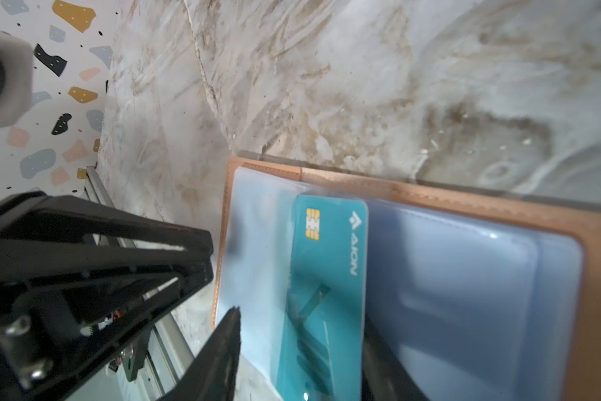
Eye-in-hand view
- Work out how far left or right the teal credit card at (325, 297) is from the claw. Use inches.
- Right by 0.4 inches
